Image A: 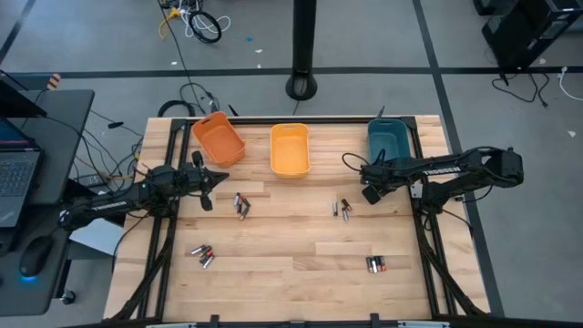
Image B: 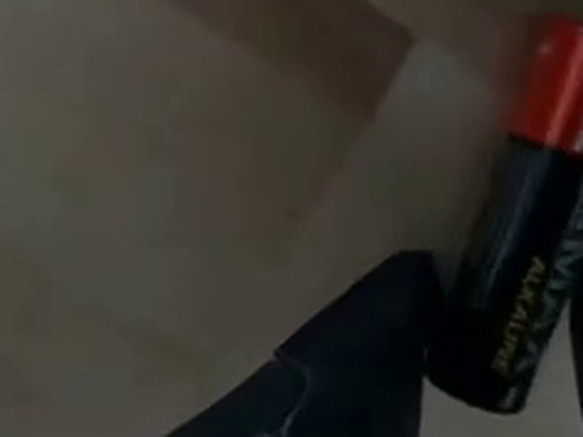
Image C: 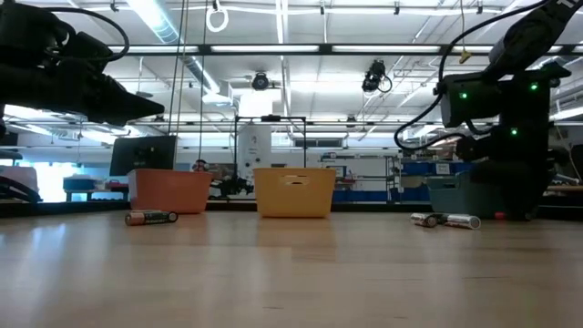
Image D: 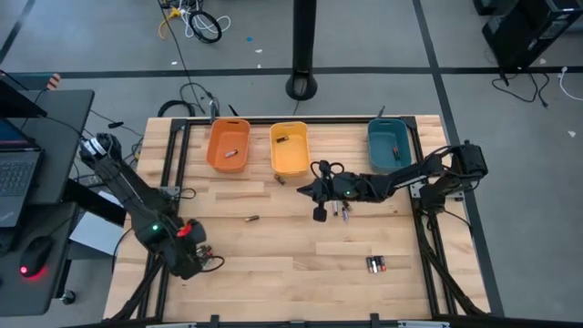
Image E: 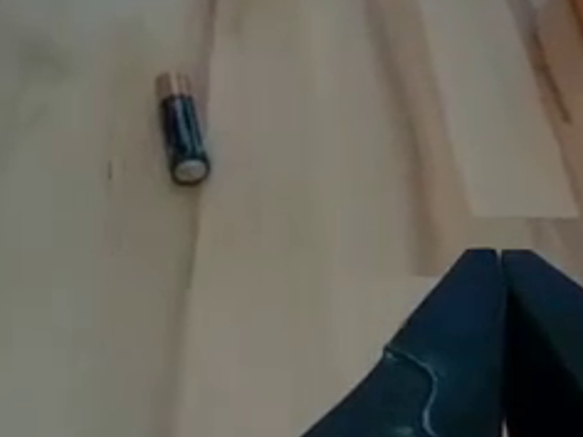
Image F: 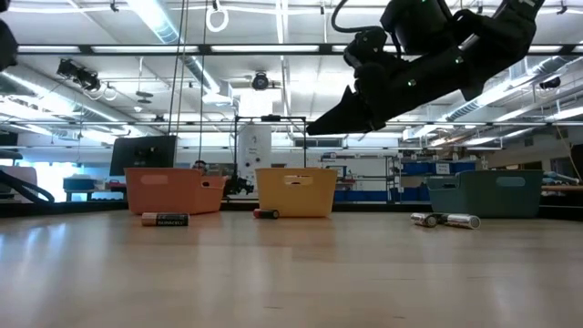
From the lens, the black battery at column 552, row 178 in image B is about 9.2 cm away.
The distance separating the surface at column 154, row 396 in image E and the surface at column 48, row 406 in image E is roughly 2.7 cm.
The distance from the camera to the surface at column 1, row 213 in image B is 10.1 cm.
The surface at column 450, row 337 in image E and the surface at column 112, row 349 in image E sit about 17.6 cm from each other.
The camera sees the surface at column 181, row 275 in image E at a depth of 25.7 cm.
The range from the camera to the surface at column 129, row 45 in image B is 9.6 cm.
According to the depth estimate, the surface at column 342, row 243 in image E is 26.7 cm from the camera.
